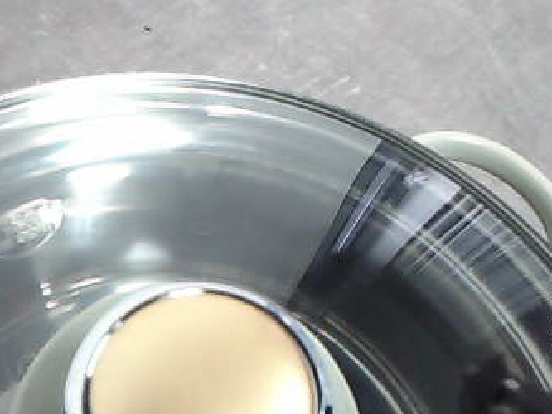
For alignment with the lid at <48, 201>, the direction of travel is left.
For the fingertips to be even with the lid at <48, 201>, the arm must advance 10 centimeters.
